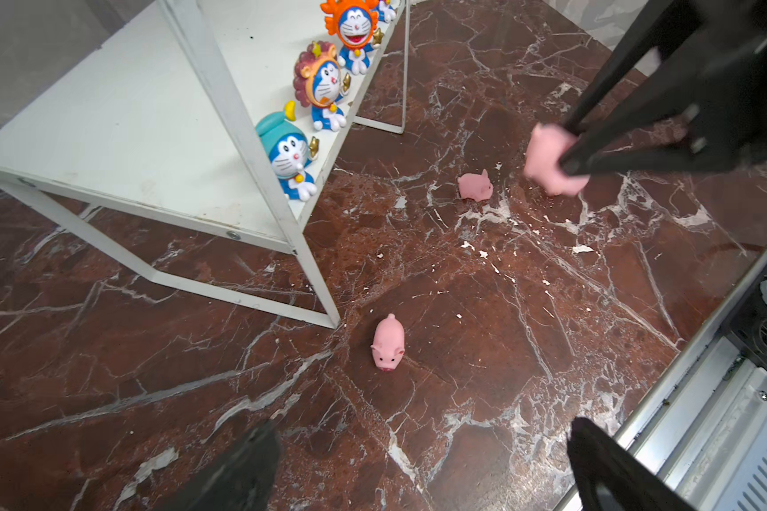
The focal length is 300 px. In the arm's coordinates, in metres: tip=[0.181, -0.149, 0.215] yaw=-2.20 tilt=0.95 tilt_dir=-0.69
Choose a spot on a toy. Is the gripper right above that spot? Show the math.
Toy: at (291, 154)
Going straight down, the gripper lands at: (402, 435)
Error right in the picture ≈ -0.067 m
Error up in the picture ≈ 0.123 m
Picture right, in the arm's axes = (cos(yaw), sin(yaw)) = (cos(-2.20), sin(-2.20)) = (-0.589, -0.808)
Picture up, in the arm's axes = (-sin(yaw), cos(yaw)) = (0.808, -0.589)
Move = error right · picture right + error up · picture up = -0.067 · (-0.589, -0.808) + 0.123 · (0.808, -0.589) = (0.139, -0.018) m
Goal = tip + move = (0.181, -0.149) + (0.139, -0.018) = (0.320, -0.167) m
Length of the move = √(0.139² + (-0.018)²) = 0.140 m
Lined up (within 0.02 m)? 0.140 ≥ 0.02, so no
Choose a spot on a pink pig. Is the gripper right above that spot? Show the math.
Pink pig: at (388, 340)
Going straight down, the gripper lands at: (402, 435)
Error right in the picture ≈ -0.016 m
Error up in the picture ≈ 0.078 m
Picture right, in the arm's axes = (cos(yaw), sin(yaw)) = (cos(-2.20), sin(-2.20)) = (-0.589, -0.808)
Picture up, in the arm's axes = (-sin(yaw), cos(yaw)) = (0.808, -0.589)
Move = error right · picture right + error up · picture up = -0.016 · (-0.589, -0.808) + 0.078 · (0.808, -0.589) = (0.072, -0.033) m
Goal = tip + move = (0.181, -0.149) + (0.072, -0.033) = (0.253, -0.182) m
Length of the move = √(0.072² + (-0.033)²) = 0.079 m
Lined up (within 0.02 m)? 0.079 ≥ 0.02, so no
